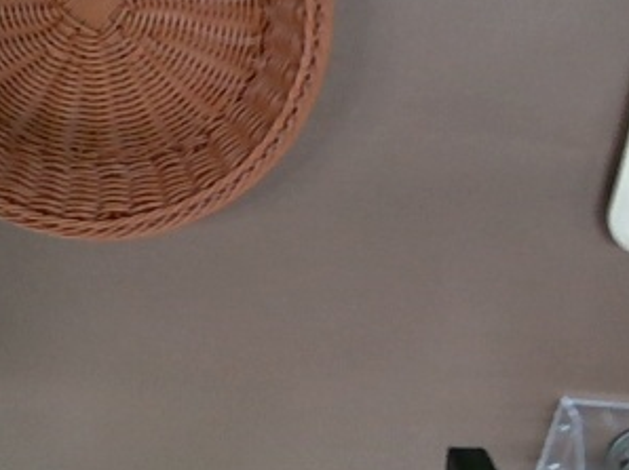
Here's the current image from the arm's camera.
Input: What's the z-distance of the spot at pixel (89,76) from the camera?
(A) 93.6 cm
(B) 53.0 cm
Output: B
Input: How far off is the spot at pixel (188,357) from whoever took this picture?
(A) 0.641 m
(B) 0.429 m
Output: A
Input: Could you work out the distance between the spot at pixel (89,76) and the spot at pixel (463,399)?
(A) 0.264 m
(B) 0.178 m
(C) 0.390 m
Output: C
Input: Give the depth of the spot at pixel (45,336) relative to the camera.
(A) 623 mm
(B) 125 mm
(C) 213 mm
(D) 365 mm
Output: A
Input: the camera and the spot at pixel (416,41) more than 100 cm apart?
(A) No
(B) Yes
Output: A
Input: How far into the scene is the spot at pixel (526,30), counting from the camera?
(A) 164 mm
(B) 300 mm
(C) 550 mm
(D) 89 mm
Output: C
